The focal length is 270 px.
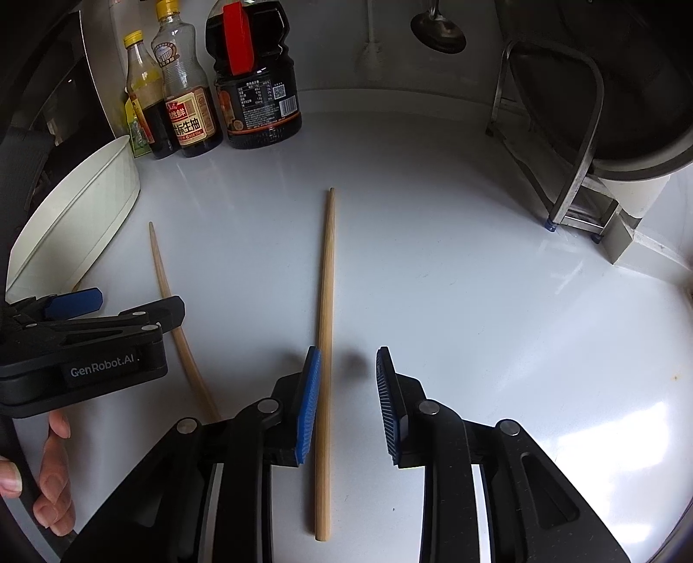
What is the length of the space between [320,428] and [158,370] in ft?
0.257

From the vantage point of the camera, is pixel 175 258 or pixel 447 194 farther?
pixel 447 194

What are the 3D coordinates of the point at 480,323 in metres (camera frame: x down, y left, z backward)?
(0.017, -0.078, -0.144)

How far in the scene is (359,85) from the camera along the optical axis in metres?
0.307

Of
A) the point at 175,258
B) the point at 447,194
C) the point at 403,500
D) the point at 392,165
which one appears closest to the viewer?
the point at 403,500

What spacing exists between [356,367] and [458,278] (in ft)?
0.285

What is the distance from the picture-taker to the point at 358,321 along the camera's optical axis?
14.8 centimetres

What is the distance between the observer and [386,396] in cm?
8.9

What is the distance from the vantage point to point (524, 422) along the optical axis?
109 mm

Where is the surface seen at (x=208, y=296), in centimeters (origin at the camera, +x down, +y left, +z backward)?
(0.1, 9.4, -16.2)

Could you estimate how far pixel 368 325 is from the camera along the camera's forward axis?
0.147 meters

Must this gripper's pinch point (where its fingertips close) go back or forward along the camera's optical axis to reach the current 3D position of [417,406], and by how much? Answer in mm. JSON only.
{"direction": "back", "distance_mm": 52}

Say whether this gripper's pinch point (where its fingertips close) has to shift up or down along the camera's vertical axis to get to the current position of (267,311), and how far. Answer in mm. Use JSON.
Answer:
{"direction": "up", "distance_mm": 27}

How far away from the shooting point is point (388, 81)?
294 mm

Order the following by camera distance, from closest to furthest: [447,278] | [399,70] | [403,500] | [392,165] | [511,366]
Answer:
[403,500] < [511,366] < [447,278] < [392,165] < [399,70]

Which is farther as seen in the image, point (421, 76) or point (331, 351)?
point (421, 76)

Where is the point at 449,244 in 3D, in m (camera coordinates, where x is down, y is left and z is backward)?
(-0.037, -0.073, -0.178)

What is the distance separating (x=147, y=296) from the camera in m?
0.165

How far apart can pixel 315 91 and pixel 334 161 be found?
0.189 metres

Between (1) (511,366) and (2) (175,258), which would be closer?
(1) (511,366)

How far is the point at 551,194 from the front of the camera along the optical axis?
179 mm

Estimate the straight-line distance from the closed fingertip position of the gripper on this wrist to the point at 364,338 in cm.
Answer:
2.0

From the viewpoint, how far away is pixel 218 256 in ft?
0.596

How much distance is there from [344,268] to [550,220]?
190 millimetres

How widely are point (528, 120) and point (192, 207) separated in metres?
0.462

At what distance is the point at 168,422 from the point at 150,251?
158 millimetres

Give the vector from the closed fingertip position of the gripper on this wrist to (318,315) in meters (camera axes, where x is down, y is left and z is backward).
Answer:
(-0.025, 0.018, -0.022)
